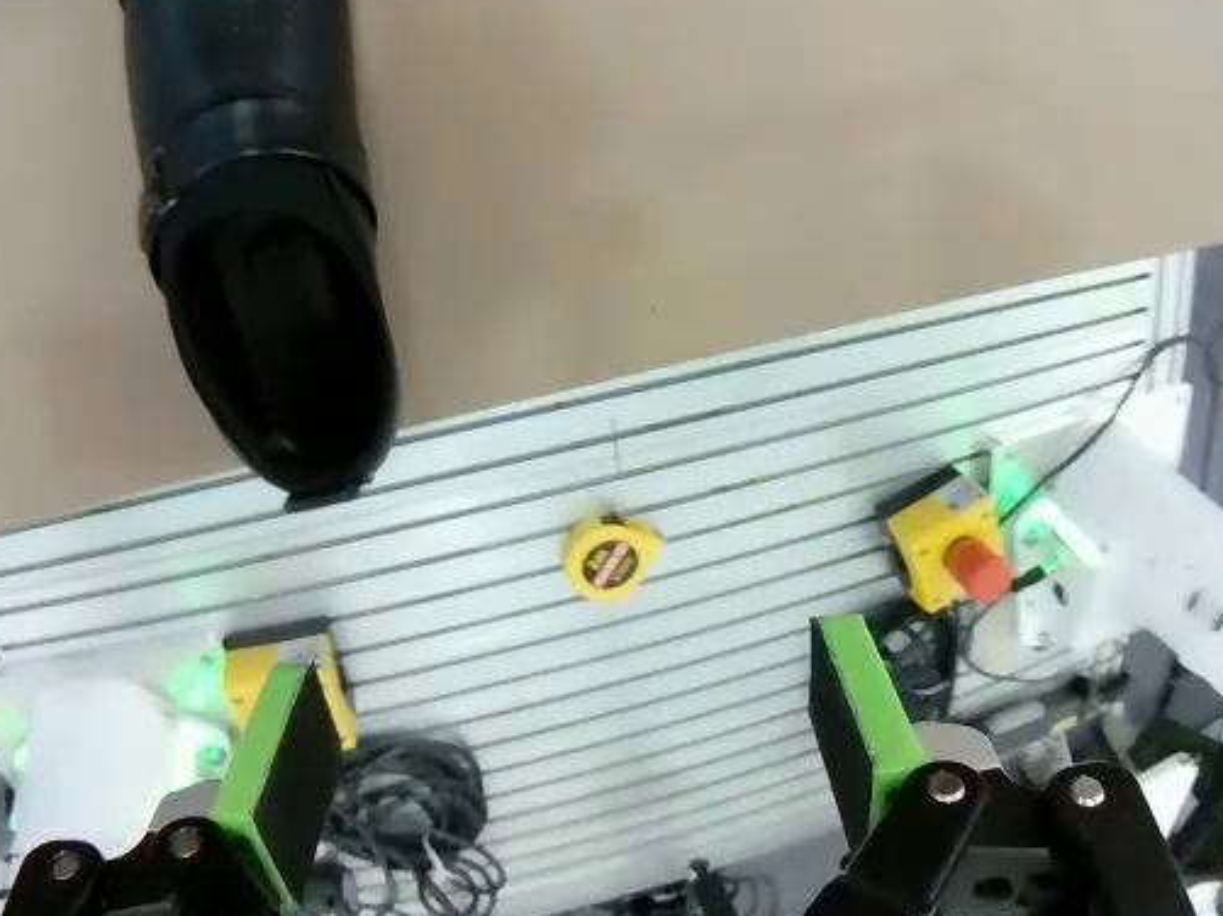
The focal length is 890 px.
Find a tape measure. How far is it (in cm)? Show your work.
Location: (610, 556)
Endpoints: (564, 550), (653, 565)
Span in pixels = √((653 − 564)² + (565 − 550)²) = 90 px
Physical span ≈ 6.3 cm
Distance = focal length × physical span / span in pixels = 890 × 6.3 / 90 = 62.3 cm
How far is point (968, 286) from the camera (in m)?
0.42
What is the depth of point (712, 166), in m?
0.37
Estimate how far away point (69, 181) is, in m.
0.31
